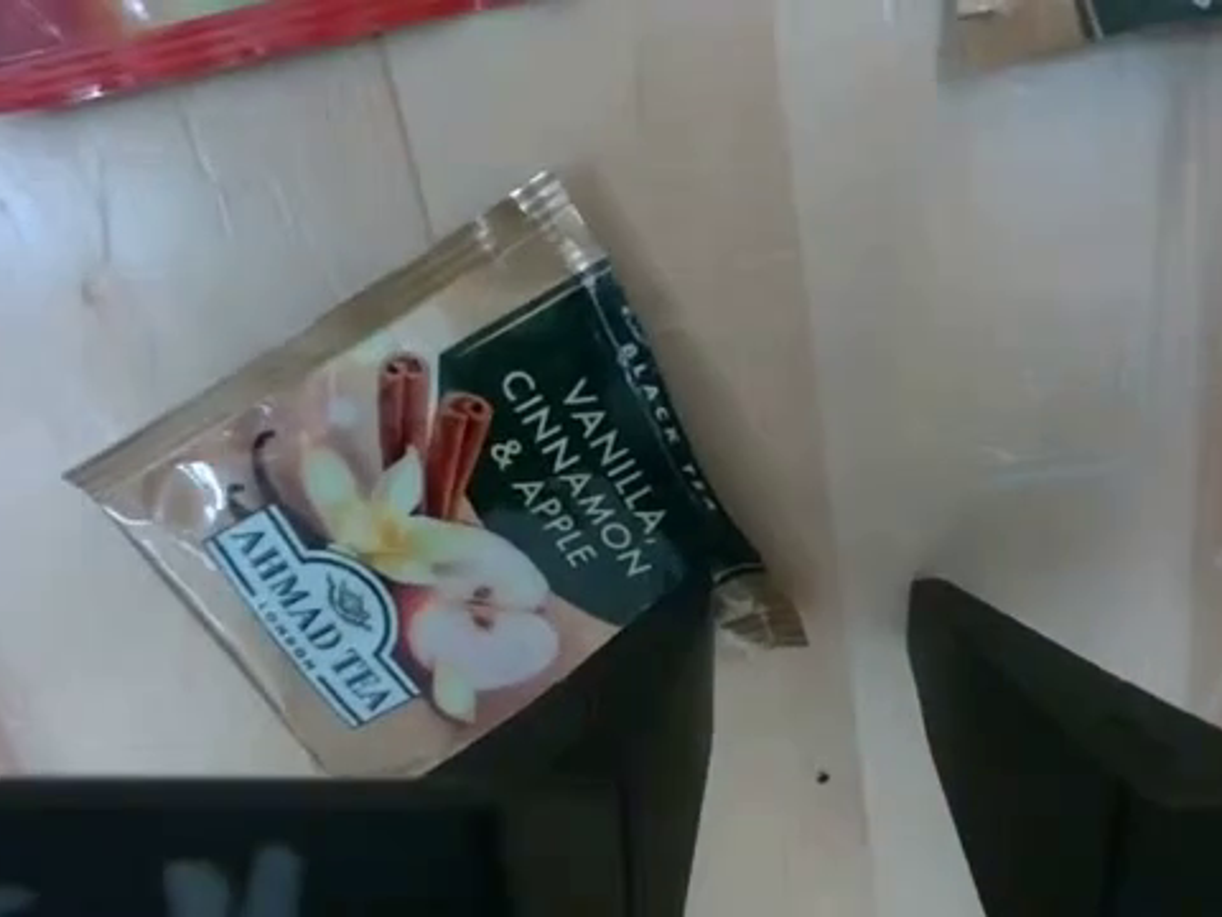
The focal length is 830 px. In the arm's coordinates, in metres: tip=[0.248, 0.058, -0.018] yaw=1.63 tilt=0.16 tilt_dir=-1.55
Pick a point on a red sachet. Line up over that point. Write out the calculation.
Red sachet: pixel (52, 52)
Going straight down, the gripper lands at: (817, 605)
Offset right in the image ≈ -0.084 m
Offset up in the image ≈ 0.065 m
Image right, in the arm's axes = (cos(yaw), sin(yaw)) = (cos(1.63), sin(1.63)) = (-0.059, 0.998)
Image up, in the arm's axes = (-sin(yaw), cos(yaw)) = (-0.998, -0.059)
Move = offset right · image right + offset up · image up = -0.084 · (-0.059, 0.998) + 0.065 · (-0.998, -0.059) = (-0.060, -0.088) m
New position = tip + move = (0.248, 0.058) + (-0.060, -0.088) = (0.188, -0.030) m
Distance to move = √((-0.060)² + (-0.088)²) = 0.107 m
Lined up before moving (within 0.02 m)? 0.107 ≥ 0.02, so no
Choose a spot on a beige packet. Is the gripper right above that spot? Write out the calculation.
Beige packet: pixel (418, 505)
Going straight down, the gripper lands at: (817, 605)
Offset right in the image ≈ -0.048 m
Offset up in the image ≈ 0.015 m
Image right, in the arm's axes = (cos(yaw), sin(yaw)) = (cos(1.63), sin(1.63)) = (-0.059, 0.998)
Image up, in the arm's axes = (-sin(yaw), cos(yaw)) = (-0.998, -0.059)
Move = offset right · image right + offset up · image up = -0.048 · (-0.059, 0.998) + 0.015 · (-0.998, -0.059) = (-0.012, -0.049) m
New position = tip + move = (0.248, 0.058) + (-0.012, -0.049) = (0.236, 0.009) m
Distance to move = √((-0.012)² + (-0.049)²) = 0.050 m
Lined up (within 0.02 m)? 0.050 ≥ 0.02, so no
